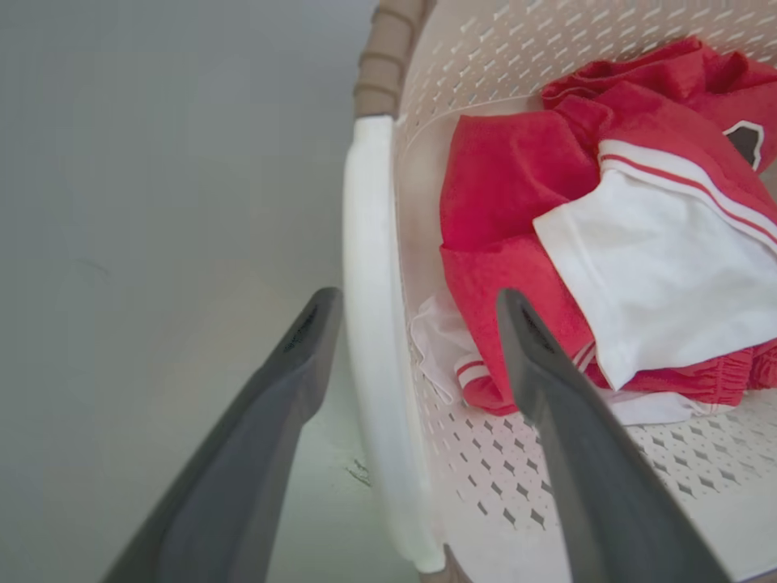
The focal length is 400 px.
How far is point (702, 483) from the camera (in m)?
0.168
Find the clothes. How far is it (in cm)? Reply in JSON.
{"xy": [616, 244], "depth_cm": 16.4}
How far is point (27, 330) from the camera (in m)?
0.201
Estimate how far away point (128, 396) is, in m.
0.217
